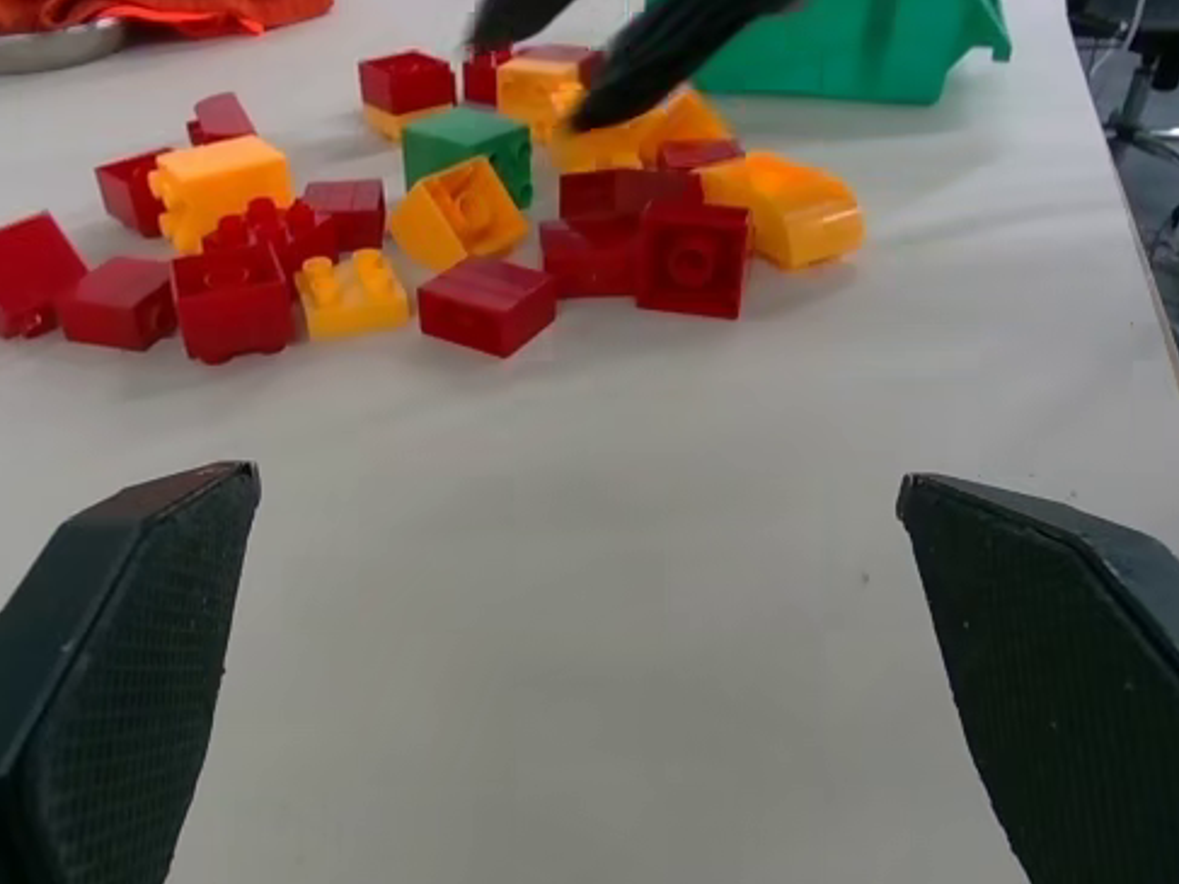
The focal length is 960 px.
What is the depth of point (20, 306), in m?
0.302
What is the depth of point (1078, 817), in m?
0.071
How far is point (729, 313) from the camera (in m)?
0.297
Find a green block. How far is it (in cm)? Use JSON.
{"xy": [451, 136], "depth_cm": 34.9}
